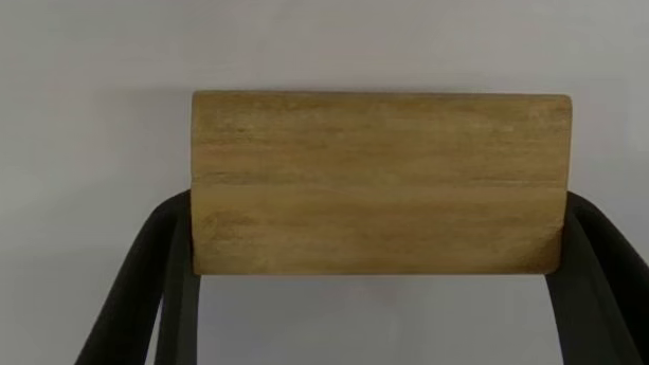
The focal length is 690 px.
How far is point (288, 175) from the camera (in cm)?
11.2
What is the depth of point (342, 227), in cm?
11.5
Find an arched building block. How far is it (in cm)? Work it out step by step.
Pixel: (380, 183)
Opposite edges: (192, 182), (567, 186)
Size in pixels = √((567 − 192)² + (186 − 182)²) = 375 px
Real size ≈ 6.2 cm
Distance = focal length × real size ÷ size in pixels = 690 × 6.2 ÷ 375 = 11.4 cm
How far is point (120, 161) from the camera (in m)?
0.140
